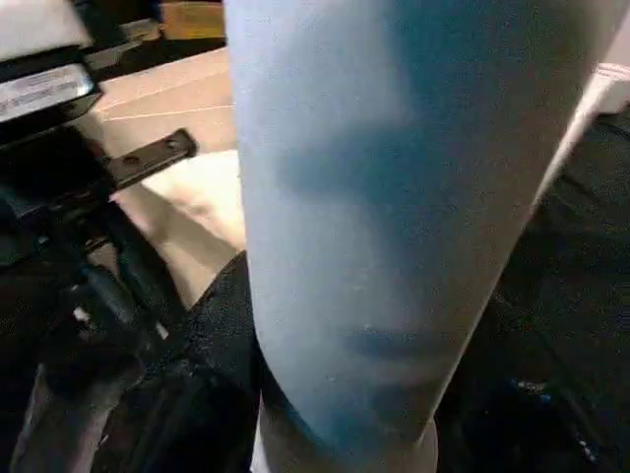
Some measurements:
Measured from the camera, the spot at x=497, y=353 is 6.9 cm away.
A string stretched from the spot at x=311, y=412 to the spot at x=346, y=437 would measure 1.0 cm.
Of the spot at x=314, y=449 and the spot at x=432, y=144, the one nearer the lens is the spot at x=432, y=144.
